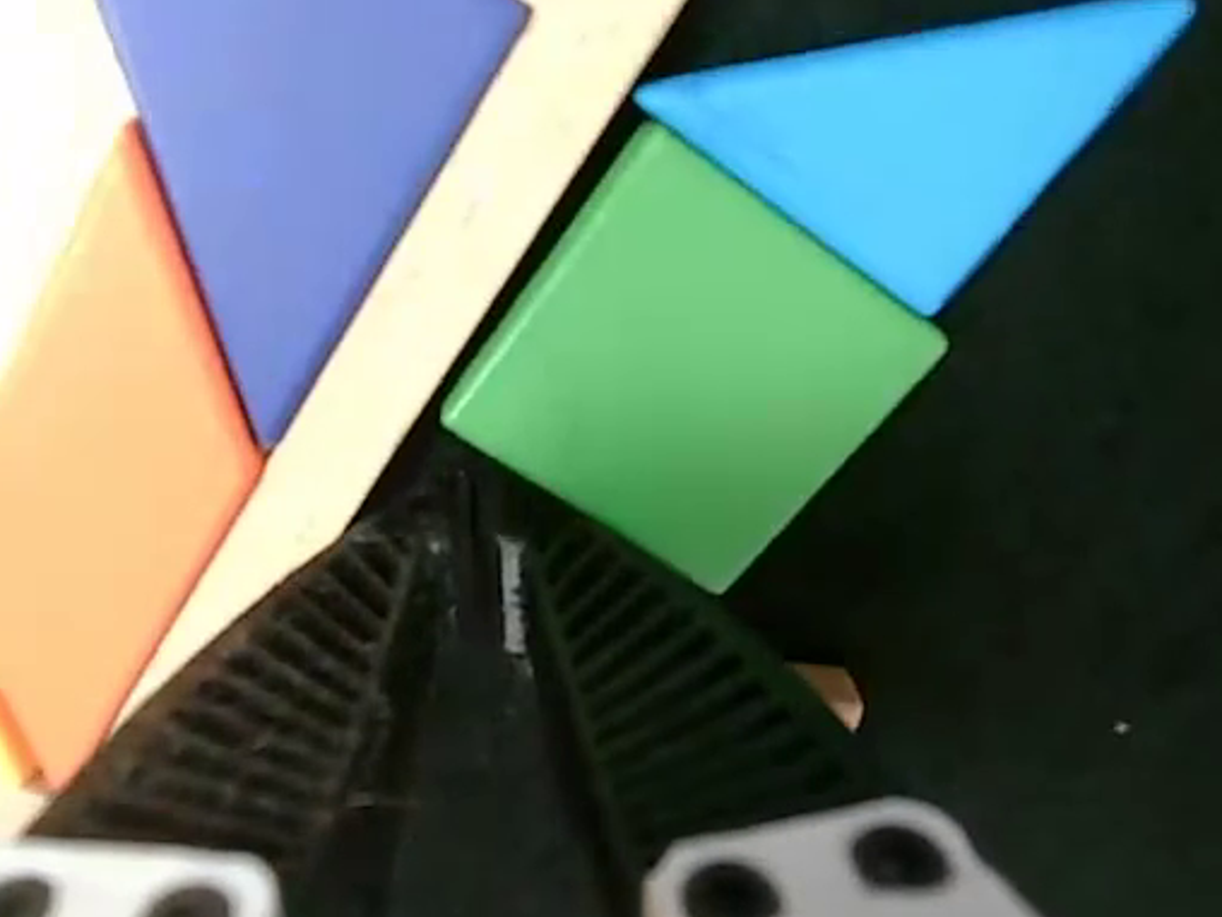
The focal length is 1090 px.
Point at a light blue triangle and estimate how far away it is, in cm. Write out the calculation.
Location: (924, 128)
Endpoints: (912, 35), (957, 286)
Size in the image = sqrt((957 - 912)^2 + (286 - 35)^2) = 255 px
True size: about 2.4 cm
Distance from the camera = focal length * true size / size in the image = 1090 * 2.4 / 255 = 10.3 cm
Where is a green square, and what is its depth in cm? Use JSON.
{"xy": [696, 357], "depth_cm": 11.0}
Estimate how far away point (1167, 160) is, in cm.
10.7
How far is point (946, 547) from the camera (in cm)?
12.4
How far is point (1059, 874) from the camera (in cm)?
14.2
